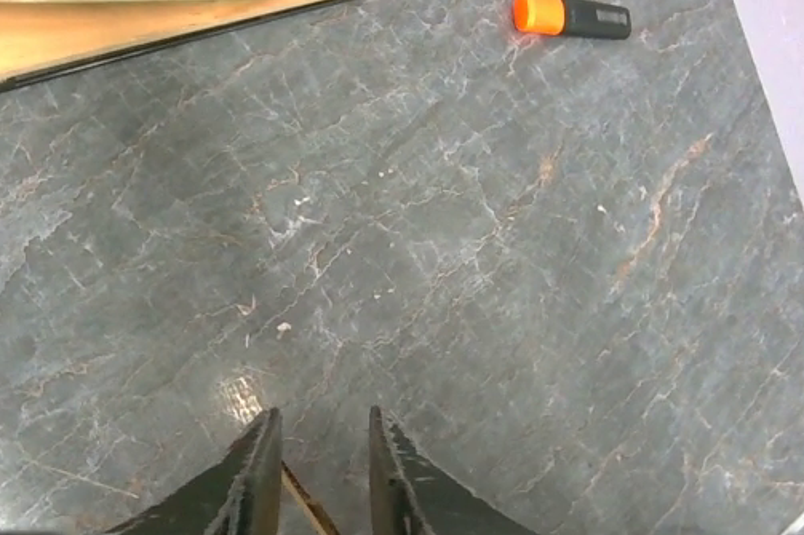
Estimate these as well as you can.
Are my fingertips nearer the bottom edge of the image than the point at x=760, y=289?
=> yes
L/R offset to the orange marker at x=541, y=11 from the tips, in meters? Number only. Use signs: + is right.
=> 0.147
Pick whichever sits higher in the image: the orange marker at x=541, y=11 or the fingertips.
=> the orange marker at x=541, y=11
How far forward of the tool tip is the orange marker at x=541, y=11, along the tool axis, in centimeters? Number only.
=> 36.8
